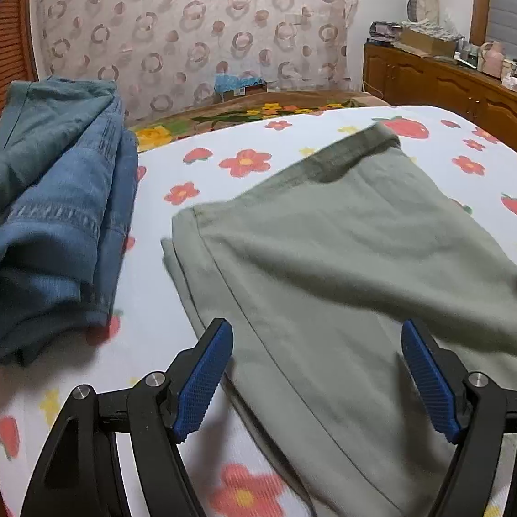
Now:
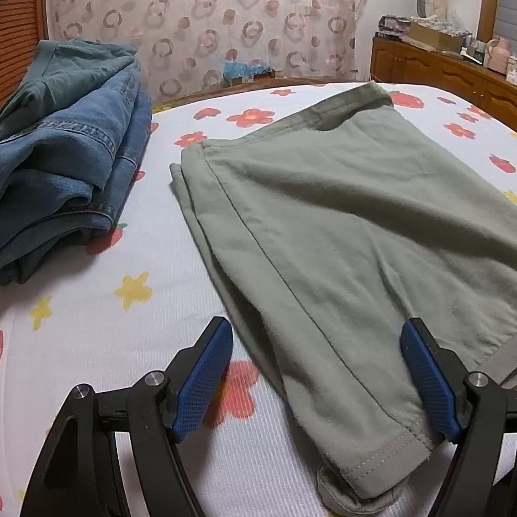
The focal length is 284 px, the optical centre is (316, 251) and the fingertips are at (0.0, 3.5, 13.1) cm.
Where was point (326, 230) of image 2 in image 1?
[342, 335]
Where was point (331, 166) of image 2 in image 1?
[339, 240]
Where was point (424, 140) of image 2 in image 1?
[439, 201]
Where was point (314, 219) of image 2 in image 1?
[328, 321]
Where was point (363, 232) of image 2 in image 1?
[381, 334]
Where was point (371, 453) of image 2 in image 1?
out of view
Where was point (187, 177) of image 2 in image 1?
[182, 260]
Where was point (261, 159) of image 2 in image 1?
[262, 231]
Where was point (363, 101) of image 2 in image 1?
[369, 146]
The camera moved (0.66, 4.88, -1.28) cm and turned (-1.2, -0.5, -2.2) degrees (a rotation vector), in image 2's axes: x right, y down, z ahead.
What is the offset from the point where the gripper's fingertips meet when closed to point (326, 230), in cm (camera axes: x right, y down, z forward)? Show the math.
Match in image 1: (342, 335)
Lens distortion: small
With the camera's turn undone = (342, 335) rotated by (1.2, 0.5, 2.2) degrees = (341, 330)
Disparity in y = 330 - 230 = 100 px
Pixels from centre = 330 - 251 = 79 px
Depth = (focal length × move down - pixels from centre × move ahead) / disparity = (284 × 4.88 - 79 × (-1.28)) / 100 = (1385.92 - (-101.12)) / 100 = 1487.04 / 100 = 14.9 cm
Right of the camera = (x - centre x) × depth / focal length = (326 - 316) × 14.9 / 284 = 0.5 cm
Down from the camera = (y - centre y) × depth / focal length = (230 - 251) × 14.9 / 284 = -1.1 cm
Offset = (right, down, depth) - fingertips = (0.5, -1.1, 14.9) - (0.0, 3.5, 13.1) = (0.5, -4.6, 1.8) cm
Between the fingers? no
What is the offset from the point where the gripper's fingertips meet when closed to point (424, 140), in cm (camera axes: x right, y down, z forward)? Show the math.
Match in image 1: (439, 201)
Lens distortion: too large to triangulate
Estimated depth ≈ 19.9 cm
Right of the camera ≈ 8.5 cm
Down from the camera ≈ -8.8 cm
Offset = (right, down, depth) - fingertips = (8.5, -8.8, 19.9) - (0.0, 3.5, 13.1) = (8.5, -12.3, 6.8) cm
Between the fingers? no
